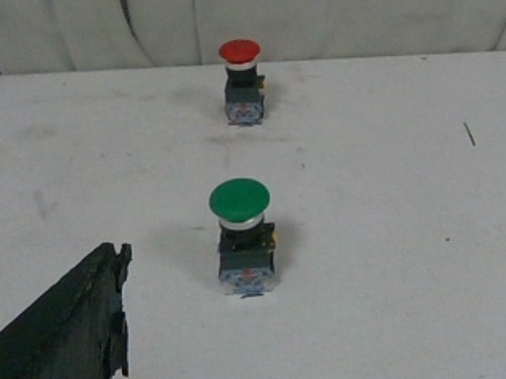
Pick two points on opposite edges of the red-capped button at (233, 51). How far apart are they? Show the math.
Physical span ≈ 3.7 cm
Edges: (219, 51), (259, 51)
Span in pixels = 259 - 219 = 40 px
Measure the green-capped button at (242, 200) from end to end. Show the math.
Physical span ≈ 3.8 cm
Edges: (209, 200), (269, 200)
Span in pixels = 269 - 209 = 60 px
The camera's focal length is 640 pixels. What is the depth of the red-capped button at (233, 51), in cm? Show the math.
Distance from the camera = focal length · physical span / span in pixels = 640 · 3.7 / 40 = 59.2 cm
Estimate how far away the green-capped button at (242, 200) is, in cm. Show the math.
Distance from the camera = focal length · physical span / span in pixels = 640 · 3.8 / 60 = 40.5 cm
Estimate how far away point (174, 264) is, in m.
0.46
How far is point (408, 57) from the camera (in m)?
0.72
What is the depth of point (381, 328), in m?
0.41
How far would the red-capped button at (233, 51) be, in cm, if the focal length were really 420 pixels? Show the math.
Distance from the camera = focal length · physical span / span in pixels = 420 · 3.7 / 40 = 38.9 cm
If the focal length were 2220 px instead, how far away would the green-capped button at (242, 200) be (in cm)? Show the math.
Distance from the camera = focal length · physical span / span in pixels = 2220 · 3.8 / 60 = 140.6 cm
